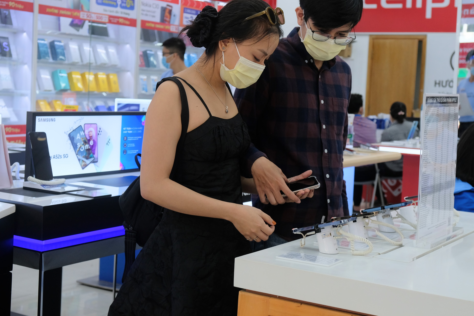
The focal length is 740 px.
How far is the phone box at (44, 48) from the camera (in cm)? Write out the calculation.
Endpoints: (43, 38), (43, 59)
Actual size ≈ 16.5 cm
Size in pixels = 59 − 38 = 21 px
Distance from the camera = focal length × actual size ÷ size in pixels = 740 × 16.5 ÷ 21 = 581.4 cm
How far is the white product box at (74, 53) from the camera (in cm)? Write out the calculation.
Endpoints: (72, 41), (75, 62)
Actual size ≈ 17.5 cm
Size in pixels = √((75 − 72)² + (62 − 41)²) = 21 px
Distance from the camera = focal length × actual size ÷ size in pixels = 740 × 17.5 ÷ 21 = 616.7 cm
